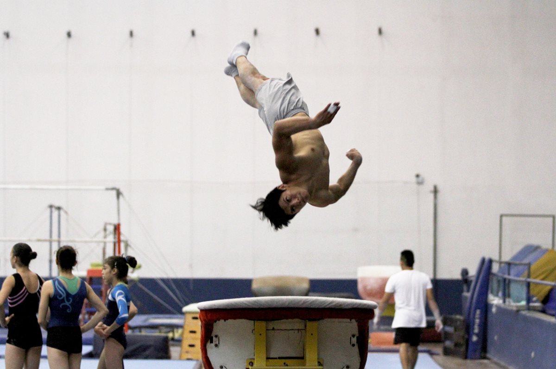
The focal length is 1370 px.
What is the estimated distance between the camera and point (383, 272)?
22344 mm

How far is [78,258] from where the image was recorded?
24812 millimetres

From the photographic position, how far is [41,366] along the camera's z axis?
51.2ft

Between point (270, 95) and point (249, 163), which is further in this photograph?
point (249, 163)

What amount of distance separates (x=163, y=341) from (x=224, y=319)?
9845mm

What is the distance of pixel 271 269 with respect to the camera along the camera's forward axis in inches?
982

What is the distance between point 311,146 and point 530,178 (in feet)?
52.8

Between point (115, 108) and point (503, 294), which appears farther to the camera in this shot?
point (115, 108)

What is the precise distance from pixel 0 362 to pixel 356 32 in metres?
11.5

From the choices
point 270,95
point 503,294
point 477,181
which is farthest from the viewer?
point 477,181

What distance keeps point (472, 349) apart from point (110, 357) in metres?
9.58

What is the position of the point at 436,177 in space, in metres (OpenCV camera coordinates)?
(2.88, -0.13, 24.87)

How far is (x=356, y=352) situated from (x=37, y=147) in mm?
18341

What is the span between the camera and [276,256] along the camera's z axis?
25047mm

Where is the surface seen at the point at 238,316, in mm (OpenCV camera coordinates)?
(-222, 739, 7695)

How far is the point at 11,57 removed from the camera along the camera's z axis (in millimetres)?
25594

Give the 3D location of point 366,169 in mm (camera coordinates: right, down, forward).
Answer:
(1607, -270, 24953)

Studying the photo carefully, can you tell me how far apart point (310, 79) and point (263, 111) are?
49.4ft

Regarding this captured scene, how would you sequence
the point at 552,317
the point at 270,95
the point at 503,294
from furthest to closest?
the point at 503,294 → the point at 552,317 → the point at 270,95

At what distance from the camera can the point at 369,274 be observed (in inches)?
878

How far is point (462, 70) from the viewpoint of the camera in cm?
2500

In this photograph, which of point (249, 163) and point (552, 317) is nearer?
point (552, 317)

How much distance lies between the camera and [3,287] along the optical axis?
1027 cm
